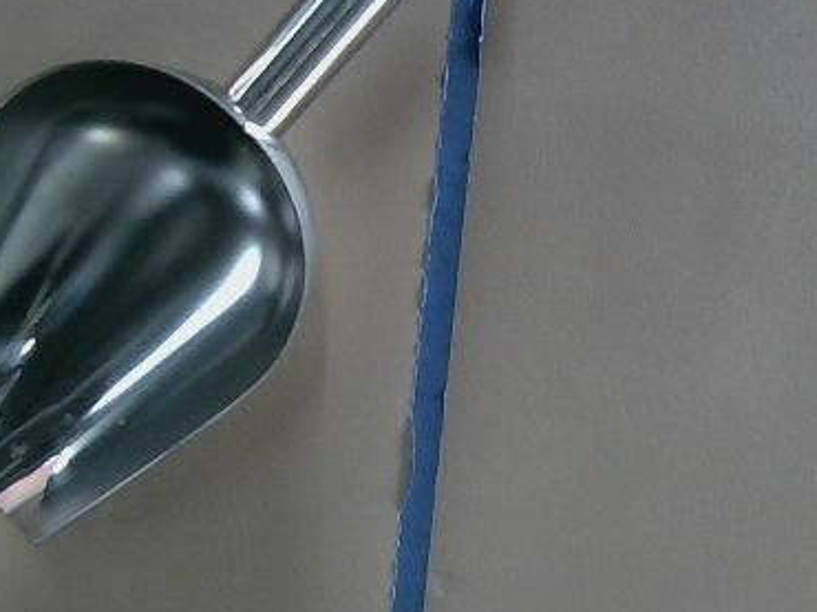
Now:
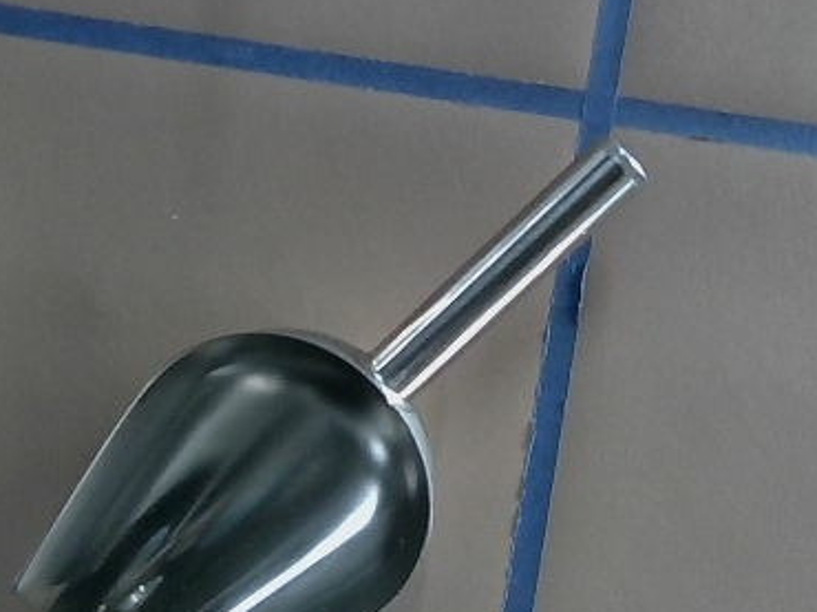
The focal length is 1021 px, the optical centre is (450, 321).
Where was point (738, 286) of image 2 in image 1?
[661, 8]
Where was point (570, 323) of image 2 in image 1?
[471, 63]
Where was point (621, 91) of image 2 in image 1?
out of view
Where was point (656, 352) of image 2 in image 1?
[571, 90]
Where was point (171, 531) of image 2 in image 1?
[27, 308]
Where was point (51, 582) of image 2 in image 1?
out of view
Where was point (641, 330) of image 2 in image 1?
[552, 66]
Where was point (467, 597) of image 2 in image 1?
[373, 377]
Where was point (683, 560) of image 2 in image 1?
[610, 323]
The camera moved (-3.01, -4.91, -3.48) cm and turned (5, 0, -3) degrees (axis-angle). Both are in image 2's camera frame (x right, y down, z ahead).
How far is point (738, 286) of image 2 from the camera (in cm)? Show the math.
Same point in image 1: (661, 8)
Lens distortion: small
Corrected for the turn = (661, 8) rotated by (-5, 0, 3) degrees = (670, 114)
Shift in y = 114 - 286 = -172 px
Pixels from centre = 114 - 321 = -207 px
Depth = (focal length · move down - pixels from centre · move ahead) / shift = (1021 · (-4.91) - (-207) · (-3.48)) / (-172) = (-5013.11 - 720.36) / (-172) = -5733.47 / (-172) = 33.3 cm
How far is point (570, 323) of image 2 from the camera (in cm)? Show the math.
Same point in image 1: (471, 63)
Lens distortion: small
Corrected for the turn = (471, 63) rotated by (-5, 0, 3) degrees = (482, 157)
Shift in y = 157 - 323 = -166 px
Pixels from centre = 157 - 321 = -164 px
Depth = (focal length · move down - pixels from centre · move ahead) / shift = (1021 · (-4.91) - (-164) · (-3.48)) / (-166) = (-5013.11 - 570.72) / (-166) = -5583.83 / (-166) = 33.6 cm
